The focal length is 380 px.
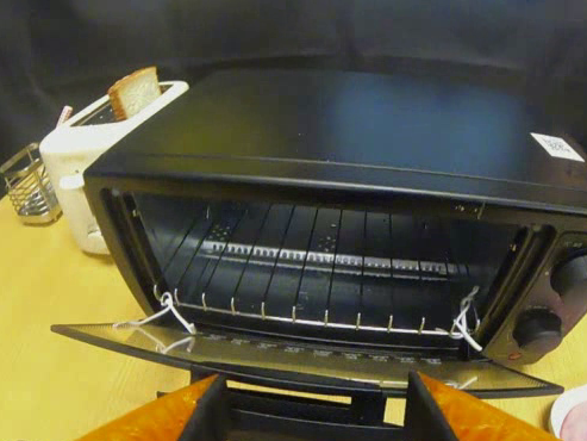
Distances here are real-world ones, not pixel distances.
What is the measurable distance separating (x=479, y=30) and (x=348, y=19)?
0.211m

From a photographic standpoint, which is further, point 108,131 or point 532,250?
point 108,131

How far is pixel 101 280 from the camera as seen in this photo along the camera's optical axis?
0.371m

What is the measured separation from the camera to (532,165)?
18.3cm

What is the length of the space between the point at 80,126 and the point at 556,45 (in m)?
0.717

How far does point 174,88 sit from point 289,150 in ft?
0.927

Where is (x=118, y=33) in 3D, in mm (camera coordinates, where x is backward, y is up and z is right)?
(-529, 362, -307)

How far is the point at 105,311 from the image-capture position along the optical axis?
33.3 cm

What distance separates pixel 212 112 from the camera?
24.6cm

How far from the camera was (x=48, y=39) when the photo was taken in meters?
0.526

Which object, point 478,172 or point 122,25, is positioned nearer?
point 478,172

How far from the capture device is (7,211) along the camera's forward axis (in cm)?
51.1

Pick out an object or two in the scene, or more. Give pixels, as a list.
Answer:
- door handle (305, 429)

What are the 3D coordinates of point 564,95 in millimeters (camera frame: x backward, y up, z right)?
(-518, 259, 474)

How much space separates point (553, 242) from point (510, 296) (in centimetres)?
5.2

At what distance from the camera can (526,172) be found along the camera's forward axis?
6.87 inches

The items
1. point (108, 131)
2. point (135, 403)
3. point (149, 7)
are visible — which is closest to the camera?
point (135, 403)

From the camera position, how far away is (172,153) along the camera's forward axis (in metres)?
0.197
